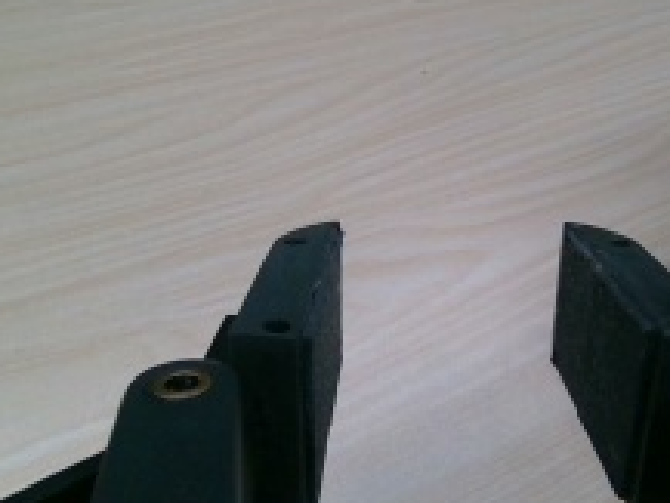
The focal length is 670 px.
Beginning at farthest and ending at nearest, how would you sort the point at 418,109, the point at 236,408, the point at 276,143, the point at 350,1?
the point at 350,1 > the point at 418,109 > the point at 276,143 > the point at 236,408

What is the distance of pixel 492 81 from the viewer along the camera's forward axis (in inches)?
13.90

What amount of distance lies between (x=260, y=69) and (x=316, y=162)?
0.08 m

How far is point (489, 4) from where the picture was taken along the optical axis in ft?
1.35

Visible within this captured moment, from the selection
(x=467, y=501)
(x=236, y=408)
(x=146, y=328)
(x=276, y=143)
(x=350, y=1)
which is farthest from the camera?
(x=350, y=1)

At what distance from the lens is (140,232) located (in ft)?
0.90

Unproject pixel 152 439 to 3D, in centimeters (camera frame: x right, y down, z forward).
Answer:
(-1.8, 1.8, 6.7)

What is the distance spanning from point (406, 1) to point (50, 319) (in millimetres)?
279

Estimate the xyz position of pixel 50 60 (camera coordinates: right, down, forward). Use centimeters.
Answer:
(-14.0, -9.5, 35.4)

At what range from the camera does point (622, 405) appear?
8.4cm

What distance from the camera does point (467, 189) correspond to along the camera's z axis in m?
0.29

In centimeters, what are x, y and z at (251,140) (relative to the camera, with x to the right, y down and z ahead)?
(-3.7, -5.0, 31.4)

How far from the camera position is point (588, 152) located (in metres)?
0.31

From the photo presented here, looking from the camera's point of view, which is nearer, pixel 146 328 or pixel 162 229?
pixel 146 328

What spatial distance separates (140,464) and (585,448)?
0.596 feet

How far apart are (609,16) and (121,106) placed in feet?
0.96

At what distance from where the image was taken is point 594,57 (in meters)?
0.37

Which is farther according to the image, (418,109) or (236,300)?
(418,109)

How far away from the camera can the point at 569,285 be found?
11.1cm

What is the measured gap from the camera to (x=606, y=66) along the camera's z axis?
1.203 ft

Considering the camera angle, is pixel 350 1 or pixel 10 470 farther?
pixel 350 1

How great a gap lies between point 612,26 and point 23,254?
34.6 cm

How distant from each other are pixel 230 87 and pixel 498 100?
5.32 inches
